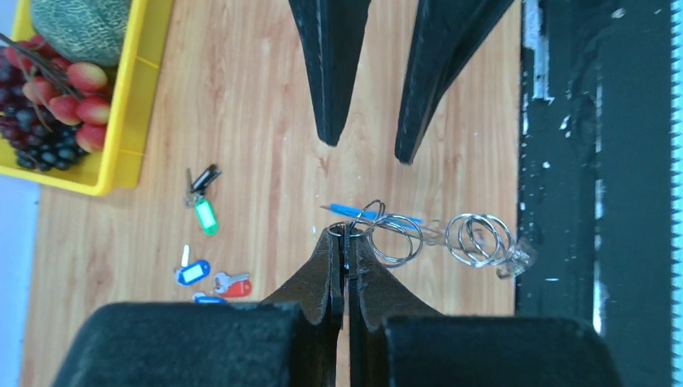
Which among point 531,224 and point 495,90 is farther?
point 495,90

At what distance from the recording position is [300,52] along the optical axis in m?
0.435

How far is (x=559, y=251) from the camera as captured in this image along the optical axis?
321 millimetres

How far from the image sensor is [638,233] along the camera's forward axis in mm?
300

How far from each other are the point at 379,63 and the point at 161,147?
0.320 meters

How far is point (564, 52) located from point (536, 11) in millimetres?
52

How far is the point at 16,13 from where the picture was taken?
538 mm

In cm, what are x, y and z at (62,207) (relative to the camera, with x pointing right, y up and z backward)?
(-43.7, -2.2, -56.3)

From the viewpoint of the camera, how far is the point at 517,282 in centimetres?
33.3

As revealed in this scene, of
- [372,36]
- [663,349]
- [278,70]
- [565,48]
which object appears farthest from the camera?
[278,70]

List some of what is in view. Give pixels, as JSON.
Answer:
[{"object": "keyring", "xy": [392, 237]}]

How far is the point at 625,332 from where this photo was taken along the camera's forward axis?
297mm

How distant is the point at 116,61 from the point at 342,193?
0.350m

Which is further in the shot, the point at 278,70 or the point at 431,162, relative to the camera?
the point at 278,70

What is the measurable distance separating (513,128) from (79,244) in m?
0.614

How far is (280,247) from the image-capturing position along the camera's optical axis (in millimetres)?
424

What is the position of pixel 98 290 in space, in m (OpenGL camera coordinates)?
(-0.354, -0.141, -0.522)

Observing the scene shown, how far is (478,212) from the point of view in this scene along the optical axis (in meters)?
0.351
